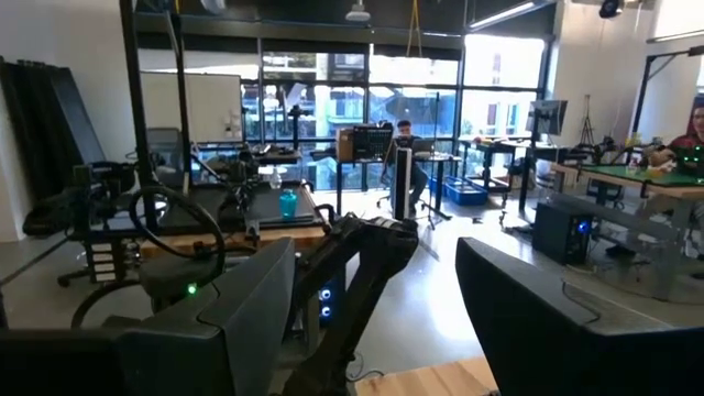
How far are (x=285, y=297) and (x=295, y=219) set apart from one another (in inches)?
62.49

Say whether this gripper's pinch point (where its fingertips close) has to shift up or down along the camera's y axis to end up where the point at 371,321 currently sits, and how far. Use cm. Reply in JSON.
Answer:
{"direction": "down", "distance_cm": 82.4}

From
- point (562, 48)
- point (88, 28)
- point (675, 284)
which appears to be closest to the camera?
point (675, 284)

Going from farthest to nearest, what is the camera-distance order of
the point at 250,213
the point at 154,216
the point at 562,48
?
the point at 562,48 → the point at 250,213 → the point at 154,216

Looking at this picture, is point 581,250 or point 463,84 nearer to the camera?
point 581,250

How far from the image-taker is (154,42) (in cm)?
430.2

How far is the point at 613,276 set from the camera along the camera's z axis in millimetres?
3002

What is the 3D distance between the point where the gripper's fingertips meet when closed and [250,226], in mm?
1490

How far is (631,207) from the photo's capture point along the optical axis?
304.5 cm

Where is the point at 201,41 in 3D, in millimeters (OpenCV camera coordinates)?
(-1848, -1917, 4456)

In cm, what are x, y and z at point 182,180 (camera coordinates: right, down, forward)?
(-107.2, -8.8, 228.7)

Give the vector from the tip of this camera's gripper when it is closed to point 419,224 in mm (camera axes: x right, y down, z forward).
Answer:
(789, 327, 4006)

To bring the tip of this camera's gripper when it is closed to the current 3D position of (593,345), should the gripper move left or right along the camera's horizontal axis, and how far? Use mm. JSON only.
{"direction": "right", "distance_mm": 28}

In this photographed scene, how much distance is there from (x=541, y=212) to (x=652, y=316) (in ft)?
4.00

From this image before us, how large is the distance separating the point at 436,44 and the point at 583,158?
247.0 cm

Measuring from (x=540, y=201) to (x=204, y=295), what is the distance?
153.30 inches

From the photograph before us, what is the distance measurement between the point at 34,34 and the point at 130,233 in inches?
146.61

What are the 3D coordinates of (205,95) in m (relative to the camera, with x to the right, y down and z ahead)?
(-1.794, -1.235, 4.437)

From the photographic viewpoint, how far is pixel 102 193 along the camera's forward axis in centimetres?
154.2

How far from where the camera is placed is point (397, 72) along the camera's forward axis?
4.91 m

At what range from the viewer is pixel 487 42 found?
499.8cm

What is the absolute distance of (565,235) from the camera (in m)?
3.17

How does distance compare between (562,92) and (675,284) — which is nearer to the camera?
(675,284)

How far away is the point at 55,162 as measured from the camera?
3702mm

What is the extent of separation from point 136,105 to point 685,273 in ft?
13.10

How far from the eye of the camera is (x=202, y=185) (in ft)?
7.65
